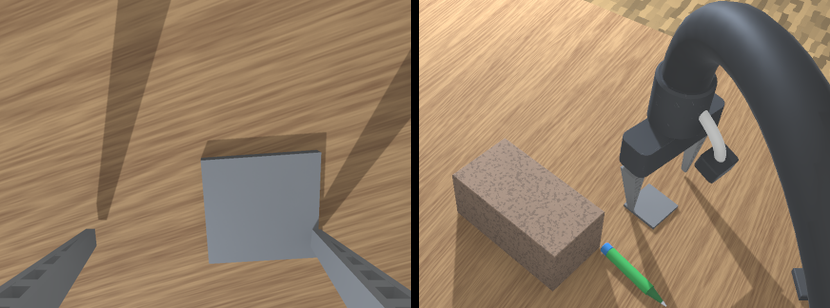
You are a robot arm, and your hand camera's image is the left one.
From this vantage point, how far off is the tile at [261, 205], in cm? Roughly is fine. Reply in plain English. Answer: It's roughly 12 cm from the lens.
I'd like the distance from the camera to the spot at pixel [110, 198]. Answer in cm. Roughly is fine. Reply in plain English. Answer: It's roughly 12 cm from the lens.
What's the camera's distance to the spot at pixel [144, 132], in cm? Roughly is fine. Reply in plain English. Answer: About 12 cm.
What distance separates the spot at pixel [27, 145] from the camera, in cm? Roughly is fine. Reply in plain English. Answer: I'd estimate 12 cm.
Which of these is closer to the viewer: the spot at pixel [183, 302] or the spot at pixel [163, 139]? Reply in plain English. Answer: It looks like the spot at pixel [163, 139] is nearer.
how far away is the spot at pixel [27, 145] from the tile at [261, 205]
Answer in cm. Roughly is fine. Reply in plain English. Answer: 11 cm
